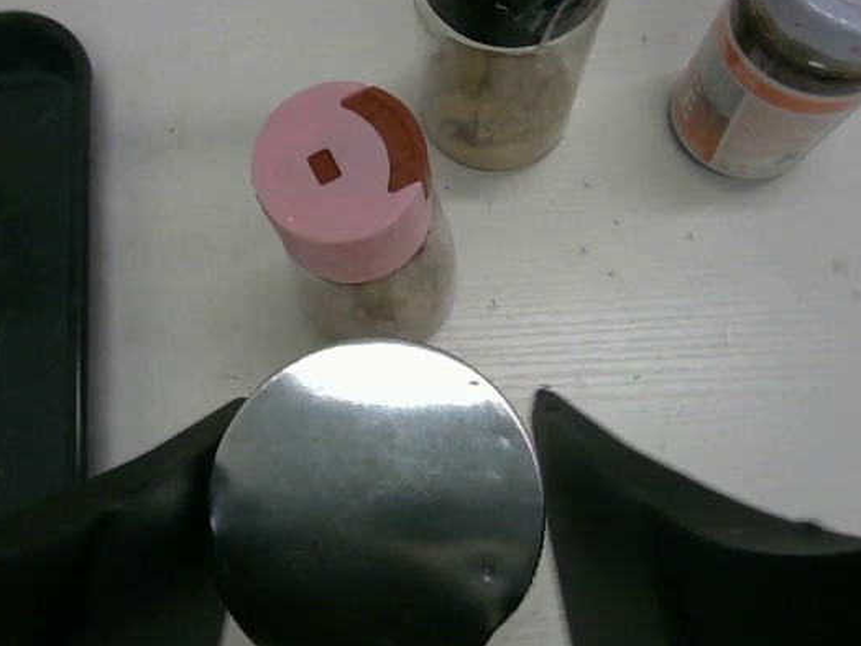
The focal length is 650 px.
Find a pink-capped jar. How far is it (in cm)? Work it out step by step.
Location: (342, 176)
Edge pixels: (280, 237), (435, 194)
Size in the image = √((435 − 280)² + (237 − 194)²) = 161 px
True size ≈ 4.3 cm
Distance from the camera = focal length × true size / size in the image = 650 × 4.3 / 161 = 17.4 cm
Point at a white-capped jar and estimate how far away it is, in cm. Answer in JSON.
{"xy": [832, 9], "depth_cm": 18.5}
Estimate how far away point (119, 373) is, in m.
0.267
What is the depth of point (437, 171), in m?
0.281
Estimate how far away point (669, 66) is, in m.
0.288
